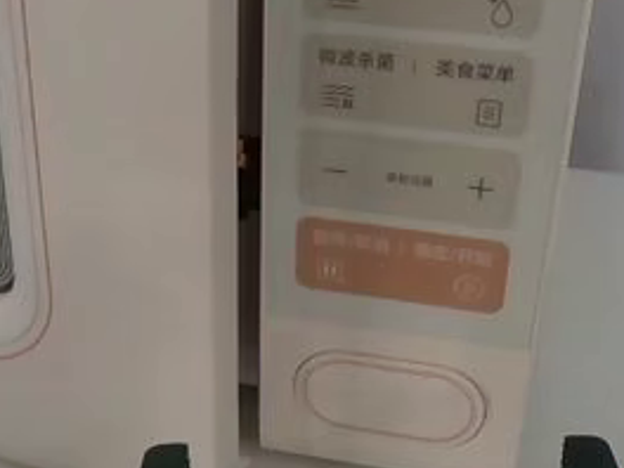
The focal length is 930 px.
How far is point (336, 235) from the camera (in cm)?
26.2
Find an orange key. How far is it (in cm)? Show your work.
Location: (403, 268)
Opposite edges: (296, 249), (507, 279)
Apparent size = sqrt((507 - 296)^2 + (279 - 249)^2) = 213 px
Physical size: about 6.0 cm
Distance = focal length * physical size / apparent size = 930 * 6.0 / 213 = 26.2 cm
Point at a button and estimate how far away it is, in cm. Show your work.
Location: (393, 405)
Opposite edges: (297, 384), (484, 410)
Apparent size = sqrt((484 - 297)^2 + (410 - 384)^2) = 189 px
Physical size: about 5.7 cm
Distance = focal length * physical size / apparent size = 930 * 5.7 / 189 = 28.0 cm
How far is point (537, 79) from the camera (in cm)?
23.3
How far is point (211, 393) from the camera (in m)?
0.262
